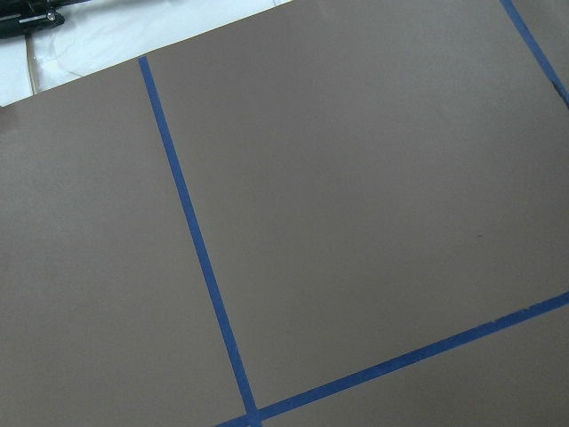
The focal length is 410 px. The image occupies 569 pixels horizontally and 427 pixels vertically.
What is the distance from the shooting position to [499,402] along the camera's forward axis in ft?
1.19

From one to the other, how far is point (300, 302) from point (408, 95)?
0.24m

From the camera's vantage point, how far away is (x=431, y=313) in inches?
15.13

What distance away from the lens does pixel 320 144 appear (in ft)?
1.41

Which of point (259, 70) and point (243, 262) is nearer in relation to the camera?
point (243, 262)

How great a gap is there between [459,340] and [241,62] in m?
0.36

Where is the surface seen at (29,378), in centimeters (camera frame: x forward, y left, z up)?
(39.7, 24.6, -15.7)

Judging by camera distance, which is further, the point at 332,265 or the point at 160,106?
the point at 160,106

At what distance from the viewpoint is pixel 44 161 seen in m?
0.45

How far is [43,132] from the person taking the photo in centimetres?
45.8

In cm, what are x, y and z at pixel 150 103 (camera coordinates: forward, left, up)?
(45.7, 14.8, 12.4)

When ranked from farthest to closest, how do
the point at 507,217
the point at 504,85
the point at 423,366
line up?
the point at 504,85, the point at 507,217, the point at 423,366

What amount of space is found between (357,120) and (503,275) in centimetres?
20.7

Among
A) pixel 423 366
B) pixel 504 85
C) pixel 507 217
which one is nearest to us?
pixel 423 366

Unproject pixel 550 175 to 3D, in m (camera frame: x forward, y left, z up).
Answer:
(0.406, -0.262, 0.040)

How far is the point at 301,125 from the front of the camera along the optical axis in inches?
17.23

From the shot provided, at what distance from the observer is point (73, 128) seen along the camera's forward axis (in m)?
0.46

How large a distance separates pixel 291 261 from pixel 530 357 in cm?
23.2

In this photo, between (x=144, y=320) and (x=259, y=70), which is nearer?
(x=144, y=320)

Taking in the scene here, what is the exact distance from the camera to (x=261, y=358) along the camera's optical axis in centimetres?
38.6

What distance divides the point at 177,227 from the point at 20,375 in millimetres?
206

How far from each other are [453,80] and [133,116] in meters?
0.35

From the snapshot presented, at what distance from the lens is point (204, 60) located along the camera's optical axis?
1.524 feet
